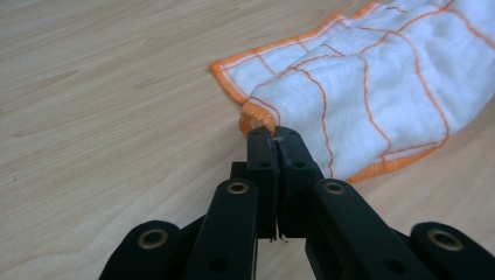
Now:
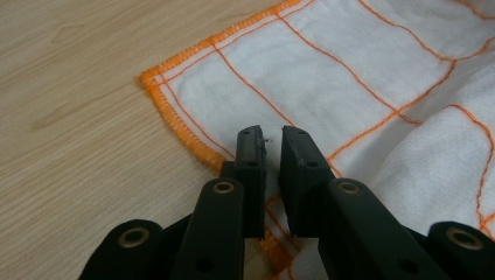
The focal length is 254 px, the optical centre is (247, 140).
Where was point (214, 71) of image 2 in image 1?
[255, 66]
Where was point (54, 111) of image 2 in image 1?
[149, 80]
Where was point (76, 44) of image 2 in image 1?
[162, 45]
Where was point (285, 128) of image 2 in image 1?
on the gripper
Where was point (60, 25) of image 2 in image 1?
[151, 34]
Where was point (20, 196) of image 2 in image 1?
[129, 122]
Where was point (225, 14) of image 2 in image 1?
[262, 37]
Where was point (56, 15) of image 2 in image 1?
[148, 28]
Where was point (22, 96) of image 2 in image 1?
[128, 70]
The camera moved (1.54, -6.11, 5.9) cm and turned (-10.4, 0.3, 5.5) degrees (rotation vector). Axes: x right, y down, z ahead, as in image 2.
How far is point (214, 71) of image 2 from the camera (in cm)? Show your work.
Same point in image 1: (255, 66)
Lens distortion: small
Corrected for the turn = (255, 66) rotated by (10.4, -0.3, -5.5) degrees = (244, 12)
Parallax in y = 12 − 71 = -59 px
Pixels from centre = 12 − 140 = -128 px
Depth = (focal length × move down − pixels from centre × move ahead) ÷ parallax = (254 × (-6.11) − (-128) × 5.9) ÷ (-59) = (-1551.94 − (-755.2)) ÷ (-59) = -796.74 ÷ (-59) = 13.5 cm
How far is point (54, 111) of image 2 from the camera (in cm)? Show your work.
Same point in image 1: (149, 80)
Lens distortion: small
Corrected for the turn = (149, 80) rotated by (10.4, -0.3, -5.5) degrees = (134, 39)
Parallax in x = 134 − 54 = 80 px
Pixels from centre = 134 − 247 = -113 px
Depth = (focal length × move right − pixels from centre × move ahead) ÷ parallax = (254 × 1.54 − (-113) × 5.9) ÷ 80 = (391.16 − (-666.7)) ÷ 80 = 1057.86 ÷ 80 = 13.2 cm
